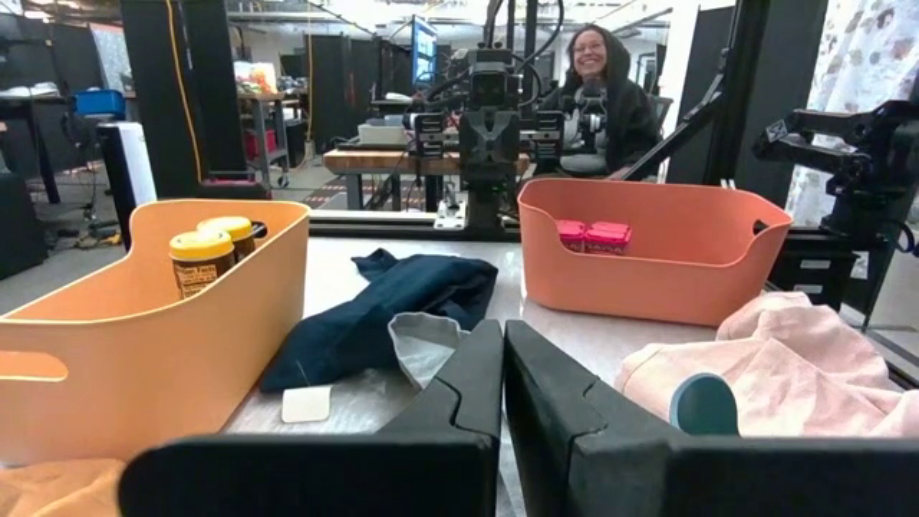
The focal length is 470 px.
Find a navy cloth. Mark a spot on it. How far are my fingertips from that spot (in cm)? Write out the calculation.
Where the fingertips would meet: at (505, 344), depth ≈ 11.0 cm
Navy cloth: at (336, 345), depth ≈ 41.8 cm
Ahead = object depth − fingertip depth = 41.8 − 11.0 = 30.8 cm
Right of the fingertips ≈ -12.3 cm
Down from the fingertips ≈ 5.5 cm
Total distance = √(ahead² + right² + down²) = √(30.8² + (-12.3)² + 5.5²) = 33.6 cm
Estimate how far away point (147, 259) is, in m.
0.477
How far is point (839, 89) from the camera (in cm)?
242.6
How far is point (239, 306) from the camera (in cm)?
34.1
